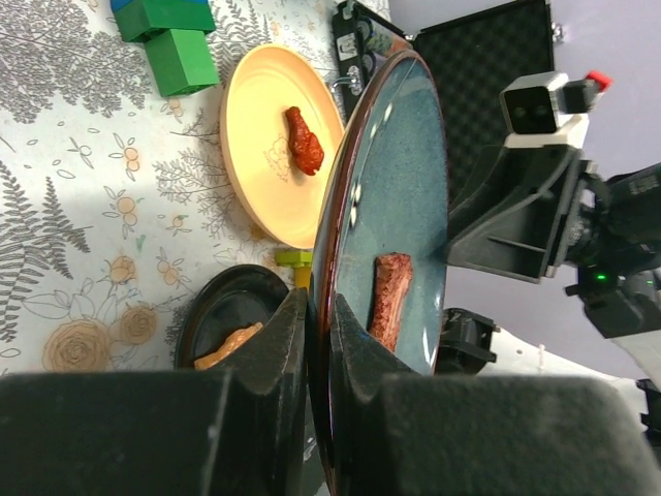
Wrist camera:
Relative to the camera, point (622,89) sits at a depth of 60.0 centimetres.
The segment joining point (627,239) and point (370,229) has a length of 25.9 centimetres.
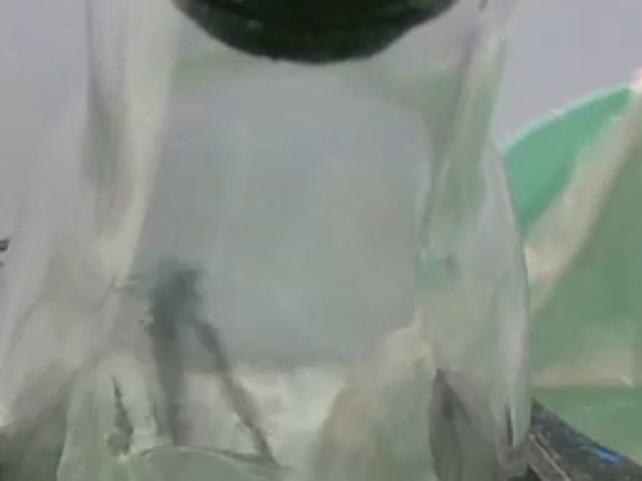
Relative to the camera, point (541,38) sits at a depth of 51.6 centimetres.
The segment joining point (266,462) and point (311,363) has a length of 1.2 centimetres.
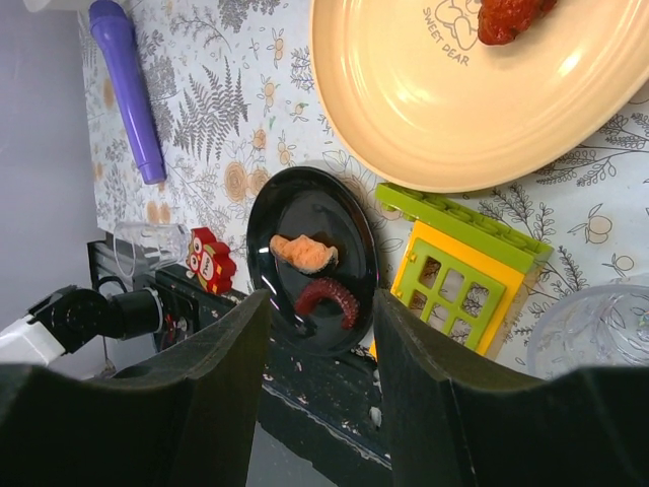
Relative to the camera, point (596,252) sits at a depth of 19.0 centimetres.
The segment joining point (65,440) and point (461,273) has a length of 19.1 centimetres.
